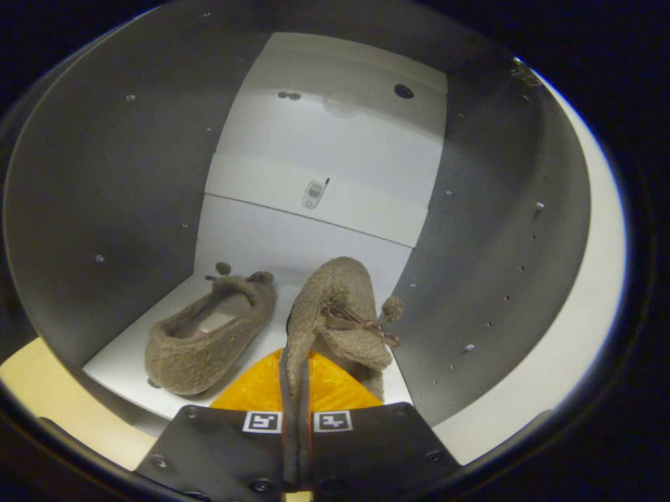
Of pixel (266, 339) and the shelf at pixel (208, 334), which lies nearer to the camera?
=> The shelf at pixel (208, 334).
